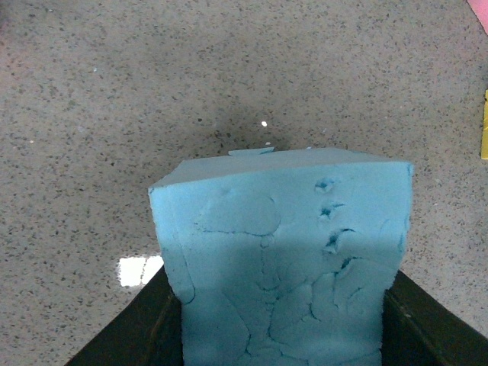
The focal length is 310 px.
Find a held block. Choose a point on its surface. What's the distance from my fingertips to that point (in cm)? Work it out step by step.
Where the fingertips would meet: pixel (274, 242), depth: about 10.2 cm
Held block: pixel (287, 260), depth: about 7.0 cm
Forward = object depth - fingertip depth = 7.0 - 10.2 = -3.2 cm
Right of the fingertips: about 0.0 cm
Down from the fingertips: about -0.2 cm
Distance = sqrt(forward^2 + right^2 + down^2) = sqrt((-3.2)^2 + 0.0^2 + (-0.2)^2) = 3.2 cm
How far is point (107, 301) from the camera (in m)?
0.22
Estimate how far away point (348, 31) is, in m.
0.24
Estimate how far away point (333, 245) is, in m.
0.07
